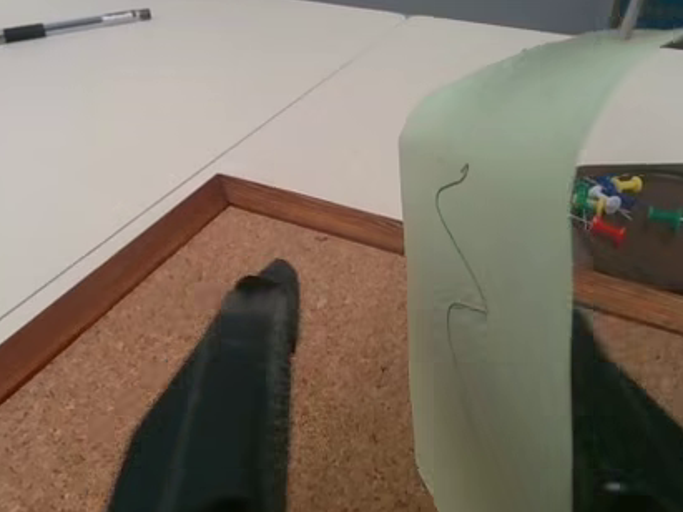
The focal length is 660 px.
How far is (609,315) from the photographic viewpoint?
8.64 inches

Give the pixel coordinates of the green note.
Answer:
(494, 331)

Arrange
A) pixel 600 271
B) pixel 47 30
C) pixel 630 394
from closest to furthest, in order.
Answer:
pixel 630 394
pixel 600 271
pixel 47 30

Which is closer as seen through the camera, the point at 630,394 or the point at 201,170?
the point at 630,394

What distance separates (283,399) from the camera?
77 mm

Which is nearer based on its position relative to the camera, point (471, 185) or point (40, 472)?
point (471, 185)

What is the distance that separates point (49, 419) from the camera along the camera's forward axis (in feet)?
0.60

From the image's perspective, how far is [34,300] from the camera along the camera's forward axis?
0.793 ft

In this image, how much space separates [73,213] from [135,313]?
0.09 m

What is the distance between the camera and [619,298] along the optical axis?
223mm

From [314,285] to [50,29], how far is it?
0.39 m

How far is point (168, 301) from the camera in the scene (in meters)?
0.23

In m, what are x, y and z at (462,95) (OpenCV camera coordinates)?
(0.018, -0.024, 0.099)

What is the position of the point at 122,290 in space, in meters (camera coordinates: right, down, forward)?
(-0.077, 0.012, 0.228)

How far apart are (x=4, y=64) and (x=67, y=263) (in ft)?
0.86

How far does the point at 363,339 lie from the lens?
0.21 meters

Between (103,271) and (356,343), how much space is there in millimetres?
96

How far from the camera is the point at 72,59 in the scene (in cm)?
45.1
